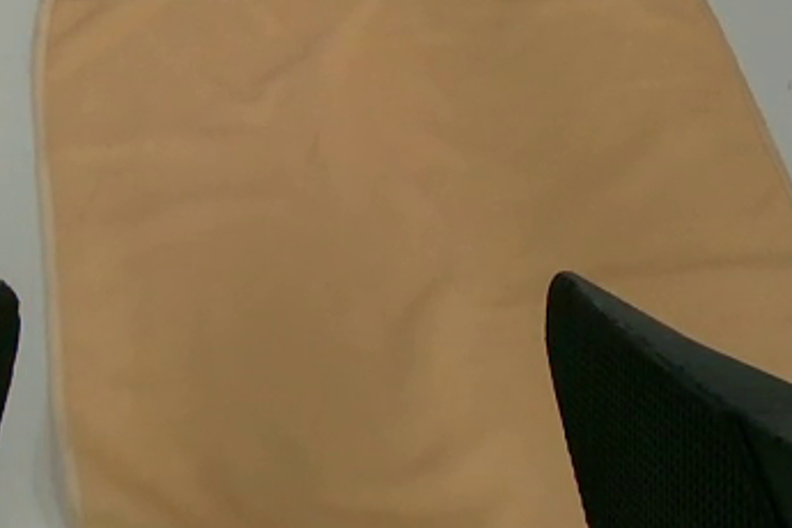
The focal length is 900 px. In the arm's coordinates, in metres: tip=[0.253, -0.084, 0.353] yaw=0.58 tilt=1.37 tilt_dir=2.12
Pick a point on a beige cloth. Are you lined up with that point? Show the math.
Beige cloth: at (320, 196)
Where the gripper would land if lowered straight down: (173, 521)
Gap right in the picture ≈ 0.076 m
Gap up in the picture ≈ 0.184 m
Picture right, in the arm's axes = (cos(yaw), sin(yaw)) = (cos(0.58), sin(0.58)) = (0.836, 0.548)
Picture up, in the arm's axes = (-sin(yaw), cos(yaw)) = (-0.548, 0.836)
Move = gap right * picture right + gap up * picture up = 0.076 * (0.836, 0.548) + 0.184 * (-0.548, 0.836) = (-0.037, 0.195) m
Goal = tip + move = (0.253, -0.084) + (-0.037, 0.195) = (0.216, 0.111) m
Length of the move = sqrt((-0.037)^2 + 0.195^2) = 0.198 m
Lined up (within 0.02 m)? 0.198 >= 0.02, so no
